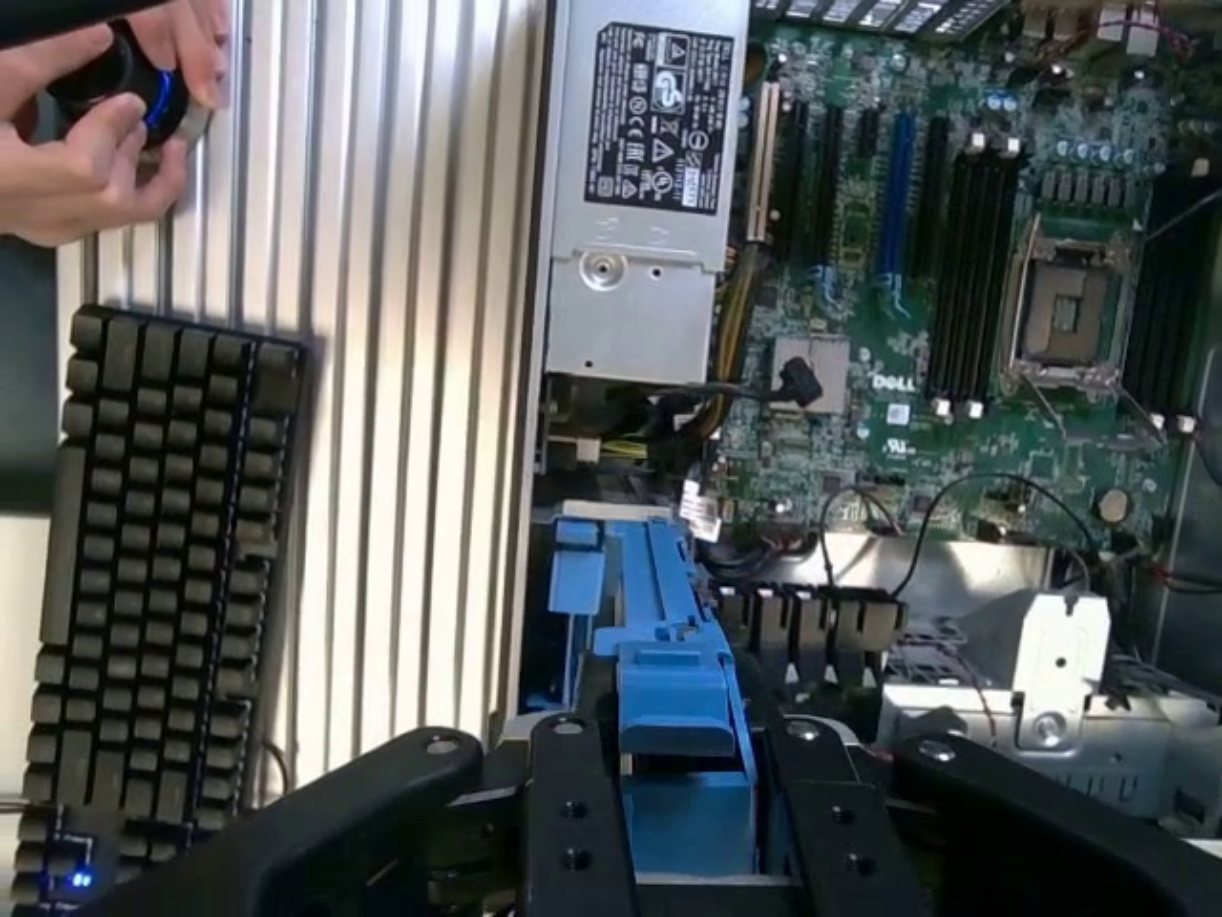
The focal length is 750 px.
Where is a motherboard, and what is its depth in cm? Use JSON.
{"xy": [982, 277], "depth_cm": 44.1}
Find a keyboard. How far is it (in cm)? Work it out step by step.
Pixel: (180, 411)
Edges: (43, 609), (263, 632)
Apparent size = sqrt((263 - 43)^2 + (632 - 609)^2) = 221 px
Actual size ≈ 12.0 cm
Distance from the camera = focal length * actual size / apparent size = 750 * 12.0 / 221 = 40.7 cm
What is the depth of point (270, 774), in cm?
47.7
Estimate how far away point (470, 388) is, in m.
0.454
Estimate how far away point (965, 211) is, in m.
0.435
